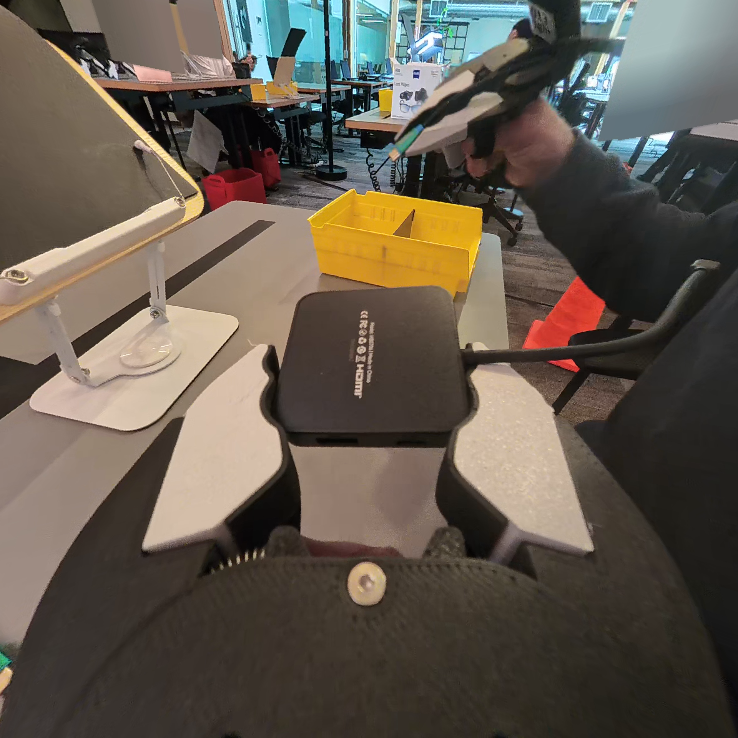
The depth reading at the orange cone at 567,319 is 1.39 m.
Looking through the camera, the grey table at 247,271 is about 0.61 m away.
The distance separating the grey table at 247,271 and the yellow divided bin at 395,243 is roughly 0.30 m.
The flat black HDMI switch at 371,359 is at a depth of 0.11 m.
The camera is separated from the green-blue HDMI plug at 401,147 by 0.34 m.
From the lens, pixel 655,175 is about 3.51 m away.
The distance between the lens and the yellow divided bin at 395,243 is 0.51 m.
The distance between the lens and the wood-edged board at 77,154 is 0.32 m.
